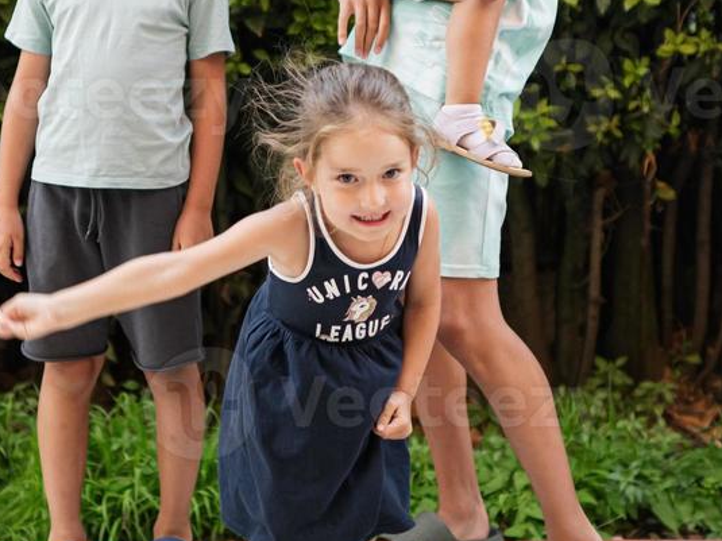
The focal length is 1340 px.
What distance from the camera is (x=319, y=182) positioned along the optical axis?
2382 millimetres

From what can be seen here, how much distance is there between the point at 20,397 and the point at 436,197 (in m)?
1.78

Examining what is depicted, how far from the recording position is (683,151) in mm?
4220

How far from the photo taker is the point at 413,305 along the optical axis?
2.58m

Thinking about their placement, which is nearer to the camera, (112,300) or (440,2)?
(112,300)

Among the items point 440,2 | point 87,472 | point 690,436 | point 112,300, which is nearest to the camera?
point 112,300

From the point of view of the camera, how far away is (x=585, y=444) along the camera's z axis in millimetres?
3834

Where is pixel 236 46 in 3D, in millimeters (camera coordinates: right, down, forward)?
(-350, -631, 3712)

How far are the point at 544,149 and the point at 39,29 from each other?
1.60 metres

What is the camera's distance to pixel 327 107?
237 cm

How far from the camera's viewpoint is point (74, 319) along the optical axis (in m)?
2.30

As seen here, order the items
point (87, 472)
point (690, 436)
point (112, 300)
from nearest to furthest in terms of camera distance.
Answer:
1. point (112, 300)
2. point (87, 472)
3. point (690, 436)

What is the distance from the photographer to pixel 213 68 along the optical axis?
9.89 feet

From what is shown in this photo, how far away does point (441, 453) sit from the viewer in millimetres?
3237

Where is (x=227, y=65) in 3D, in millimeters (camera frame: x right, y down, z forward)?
(-376, -577, 3708)

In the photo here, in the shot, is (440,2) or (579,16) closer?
(440,2)

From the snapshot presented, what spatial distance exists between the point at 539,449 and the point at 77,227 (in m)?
1.13

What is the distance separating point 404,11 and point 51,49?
81 centimetres

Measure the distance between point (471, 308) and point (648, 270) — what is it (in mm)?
1590

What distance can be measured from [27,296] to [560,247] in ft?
7.82

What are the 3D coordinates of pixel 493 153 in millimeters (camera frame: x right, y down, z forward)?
(266, -239, 2704)

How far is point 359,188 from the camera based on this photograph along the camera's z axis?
2.35 m

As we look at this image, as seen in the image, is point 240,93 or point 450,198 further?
point 240,93
